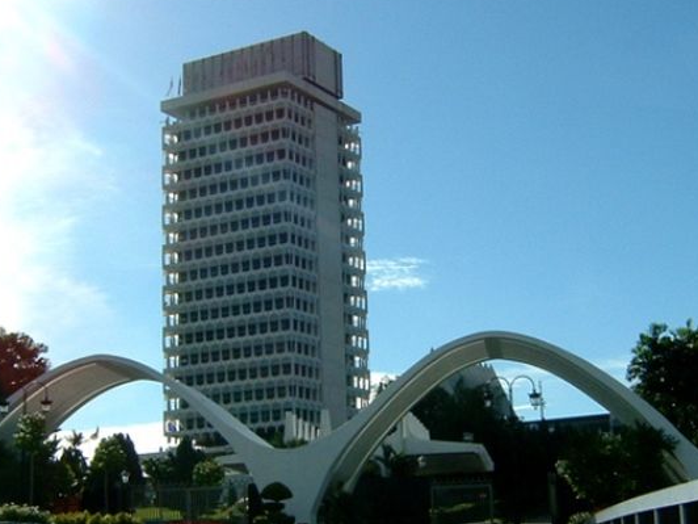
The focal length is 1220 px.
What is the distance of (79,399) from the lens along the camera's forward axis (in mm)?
71374

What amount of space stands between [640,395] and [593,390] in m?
5.94

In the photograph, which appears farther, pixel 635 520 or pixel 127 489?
pixel 127 489

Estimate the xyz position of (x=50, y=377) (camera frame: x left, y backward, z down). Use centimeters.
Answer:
(1635, -6700, 633)

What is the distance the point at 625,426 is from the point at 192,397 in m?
24.2

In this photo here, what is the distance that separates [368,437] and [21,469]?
17.7 meters

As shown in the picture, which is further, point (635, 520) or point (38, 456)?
point (38, 456)

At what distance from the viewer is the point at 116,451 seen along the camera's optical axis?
6391 cm

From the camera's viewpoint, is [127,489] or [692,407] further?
[127,489]

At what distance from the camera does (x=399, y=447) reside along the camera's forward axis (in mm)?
70779

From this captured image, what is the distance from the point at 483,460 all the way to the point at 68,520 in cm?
4144

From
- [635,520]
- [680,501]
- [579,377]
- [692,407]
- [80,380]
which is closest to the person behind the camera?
[680,501]

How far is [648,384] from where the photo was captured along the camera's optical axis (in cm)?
4560

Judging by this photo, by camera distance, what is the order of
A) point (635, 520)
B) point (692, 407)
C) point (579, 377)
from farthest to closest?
point (579, 377) → point (692, 407) → point (635, 520)

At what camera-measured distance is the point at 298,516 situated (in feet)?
198

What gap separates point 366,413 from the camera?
6063 cm

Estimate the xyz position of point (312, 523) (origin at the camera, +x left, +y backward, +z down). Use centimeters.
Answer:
(177, -6001, 1281)

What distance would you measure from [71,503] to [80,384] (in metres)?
12.2

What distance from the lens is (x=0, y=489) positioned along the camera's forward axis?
61.4m

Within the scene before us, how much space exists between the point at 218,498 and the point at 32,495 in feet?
53.9

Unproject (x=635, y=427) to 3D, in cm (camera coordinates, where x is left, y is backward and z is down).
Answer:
(-1085, -4634, 626)

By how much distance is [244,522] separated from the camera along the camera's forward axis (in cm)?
5751

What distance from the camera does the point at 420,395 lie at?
63.7 m
